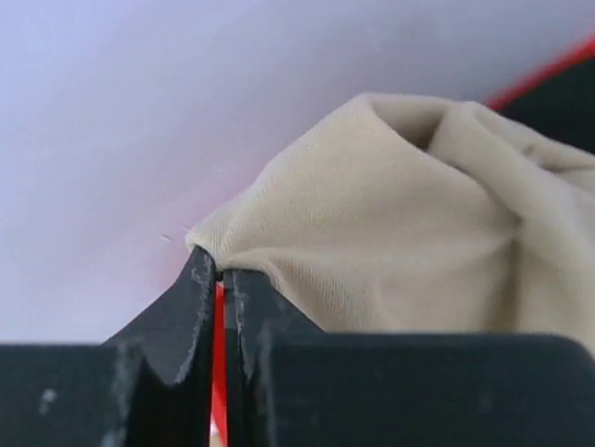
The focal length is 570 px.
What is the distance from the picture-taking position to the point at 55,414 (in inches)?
1.22

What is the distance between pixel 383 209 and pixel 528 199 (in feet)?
0.24

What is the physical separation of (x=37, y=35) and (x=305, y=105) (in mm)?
152

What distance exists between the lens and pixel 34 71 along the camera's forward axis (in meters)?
0.20

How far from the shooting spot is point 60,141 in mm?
242

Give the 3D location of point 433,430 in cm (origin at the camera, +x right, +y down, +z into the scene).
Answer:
(0.7, 1.1, 3.3)

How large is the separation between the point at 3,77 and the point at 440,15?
0.21 m

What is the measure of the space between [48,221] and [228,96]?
0.379ft

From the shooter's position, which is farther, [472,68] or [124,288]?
[124,288]

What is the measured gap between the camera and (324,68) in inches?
11.36

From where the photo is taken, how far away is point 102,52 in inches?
8.35

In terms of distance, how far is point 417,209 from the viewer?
21.3cm

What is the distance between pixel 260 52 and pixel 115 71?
0.07 m

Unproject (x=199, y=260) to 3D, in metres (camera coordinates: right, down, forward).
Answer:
(-0.022, 0.008, 0.128)

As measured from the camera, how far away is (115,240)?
0.33 metres

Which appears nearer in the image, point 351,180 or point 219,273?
point 219,273

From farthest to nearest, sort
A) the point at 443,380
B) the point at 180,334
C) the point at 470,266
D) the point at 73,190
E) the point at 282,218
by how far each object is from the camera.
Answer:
the point at 73,190 > the point at 470,266 > the point at 282,218 > the point at 180,334 > the point at 443,380

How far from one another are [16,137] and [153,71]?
2.52 inches

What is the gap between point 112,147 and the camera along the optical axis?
26.2cm

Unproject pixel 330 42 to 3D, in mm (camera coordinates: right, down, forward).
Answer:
(16, -87, 272)

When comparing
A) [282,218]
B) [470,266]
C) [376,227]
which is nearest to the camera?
[282,218]

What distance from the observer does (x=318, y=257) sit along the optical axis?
178 millimetres

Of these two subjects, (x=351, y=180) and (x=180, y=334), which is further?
(x=351, y=180)
